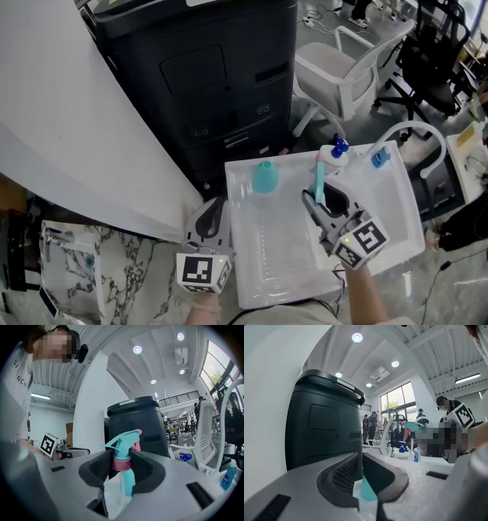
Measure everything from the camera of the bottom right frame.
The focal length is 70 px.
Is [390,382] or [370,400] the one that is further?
[370,400]

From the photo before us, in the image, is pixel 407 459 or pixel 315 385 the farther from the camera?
pixel 407 459

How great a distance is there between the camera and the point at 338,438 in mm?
384

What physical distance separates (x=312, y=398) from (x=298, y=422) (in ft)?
0.445

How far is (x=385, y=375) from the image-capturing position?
4.562 meters

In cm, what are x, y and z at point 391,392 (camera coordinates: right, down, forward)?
(214.5, -241.0, 550.0)

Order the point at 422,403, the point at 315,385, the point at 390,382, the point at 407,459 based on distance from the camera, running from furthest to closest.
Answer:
the point at 390,382 → the point at 422,403 → the point at 407,459 → the point at 315,385

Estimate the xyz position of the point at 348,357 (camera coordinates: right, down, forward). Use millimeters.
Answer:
(-985, -3914, 3308)

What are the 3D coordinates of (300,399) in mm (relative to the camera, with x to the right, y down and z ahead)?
(-307, -110, 253)

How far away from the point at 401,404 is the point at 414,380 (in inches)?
72.12

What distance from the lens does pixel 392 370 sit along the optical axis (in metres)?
4.198

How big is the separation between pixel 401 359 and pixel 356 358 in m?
2.790

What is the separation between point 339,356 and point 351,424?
5.062m

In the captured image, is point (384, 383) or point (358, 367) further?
point (384, 383)

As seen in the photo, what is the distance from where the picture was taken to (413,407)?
13.965 ft

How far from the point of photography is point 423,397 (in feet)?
11.099

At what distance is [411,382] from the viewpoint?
3.773m

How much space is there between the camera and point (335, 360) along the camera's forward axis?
11.179 ft

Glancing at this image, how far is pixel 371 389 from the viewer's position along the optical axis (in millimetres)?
6239

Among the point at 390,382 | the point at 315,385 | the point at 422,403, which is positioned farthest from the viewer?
the point at 390,382

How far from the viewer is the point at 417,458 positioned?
1.530ft

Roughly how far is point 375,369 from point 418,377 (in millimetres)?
2802

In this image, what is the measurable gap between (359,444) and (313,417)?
36.2 centimetres
